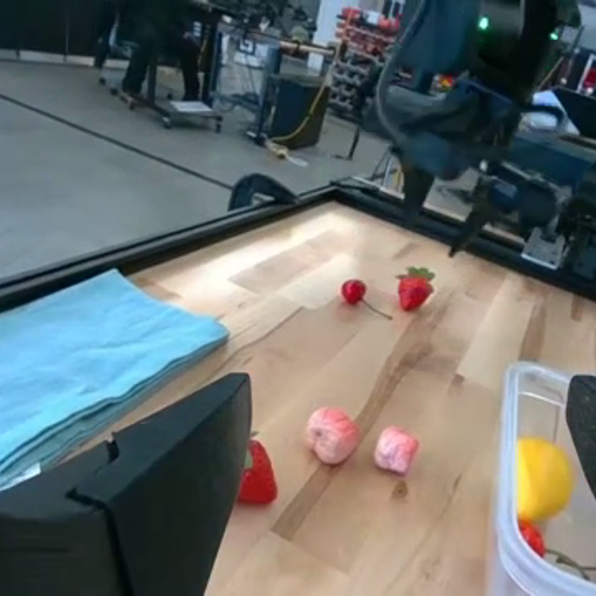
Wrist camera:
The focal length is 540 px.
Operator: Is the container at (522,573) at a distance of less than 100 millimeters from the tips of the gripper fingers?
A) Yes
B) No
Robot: B)
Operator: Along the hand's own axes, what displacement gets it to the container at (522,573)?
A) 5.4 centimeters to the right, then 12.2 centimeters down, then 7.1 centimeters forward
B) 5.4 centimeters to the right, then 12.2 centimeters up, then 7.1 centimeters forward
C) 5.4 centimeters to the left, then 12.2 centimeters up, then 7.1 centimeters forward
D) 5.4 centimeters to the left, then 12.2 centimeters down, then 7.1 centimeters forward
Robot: A)
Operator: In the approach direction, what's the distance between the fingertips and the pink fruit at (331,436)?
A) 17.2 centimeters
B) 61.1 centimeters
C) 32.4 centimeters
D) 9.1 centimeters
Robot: A)
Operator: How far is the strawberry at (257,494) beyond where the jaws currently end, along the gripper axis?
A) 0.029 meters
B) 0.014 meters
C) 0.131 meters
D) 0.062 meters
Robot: C)
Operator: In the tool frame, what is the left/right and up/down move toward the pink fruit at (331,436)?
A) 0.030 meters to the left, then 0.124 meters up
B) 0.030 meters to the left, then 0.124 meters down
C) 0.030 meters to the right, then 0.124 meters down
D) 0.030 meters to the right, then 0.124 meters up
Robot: B)
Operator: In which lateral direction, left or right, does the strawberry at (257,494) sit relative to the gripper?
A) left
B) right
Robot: A)
